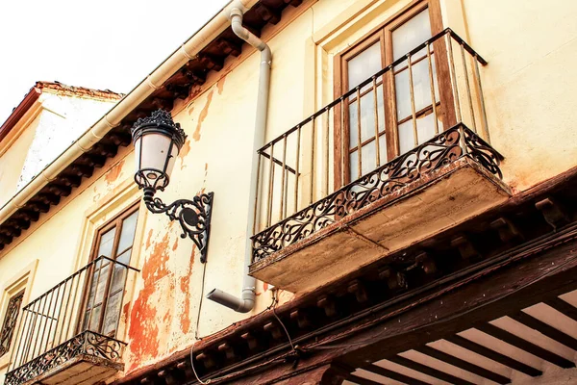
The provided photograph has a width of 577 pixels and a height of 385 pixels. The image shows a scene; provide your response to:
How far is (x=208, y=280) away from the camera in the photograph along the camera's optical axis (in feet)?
21.0

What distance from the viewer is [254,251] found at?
517cm

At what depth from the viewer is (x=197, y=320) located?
625cm

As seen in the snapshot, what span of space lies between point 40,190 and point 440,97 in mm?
6729

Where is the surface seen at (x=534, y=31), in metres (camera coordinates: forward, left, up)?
(4.67, -1.60, 1.05)

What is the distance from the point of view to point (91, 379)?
23.0 ft

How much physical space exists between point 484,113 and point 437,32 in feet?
3.77

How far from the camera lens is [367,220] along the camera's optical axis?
446cm

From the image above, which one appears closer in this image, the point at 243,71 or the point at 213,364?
the point at 213,364

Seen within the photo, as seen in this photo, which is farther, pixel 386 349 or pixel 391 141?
pixel 391 141

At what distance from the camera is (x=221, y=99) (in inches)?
307

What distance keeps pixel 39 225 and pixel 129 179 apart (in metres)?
2.56

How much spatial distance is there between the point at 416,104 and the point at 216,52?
327 centimetres

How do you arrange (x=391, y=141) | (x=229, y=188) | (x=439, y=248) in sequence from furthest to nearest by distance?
(x=229, y=188) → (x=391, y=141) → (x=439, y=248)

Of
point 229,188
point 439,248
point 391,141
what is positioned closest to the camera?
point 439,248

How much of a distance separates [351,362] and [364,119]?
2081 mm

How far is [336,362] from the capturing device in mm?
4633

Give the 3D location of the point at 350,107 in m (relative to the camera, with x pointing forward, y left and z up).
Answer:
(6.02, -0.52, 0.72)

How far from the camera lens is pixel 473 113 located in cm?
459

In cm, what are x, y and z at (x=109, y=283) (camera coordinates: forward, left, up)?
(779, 195, -99)

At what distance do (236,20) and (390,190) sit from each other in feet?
11.2

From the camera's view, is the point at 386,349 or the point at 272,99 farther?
the point at 272,99

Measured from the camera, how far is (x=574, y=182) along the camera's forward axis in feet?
12.3
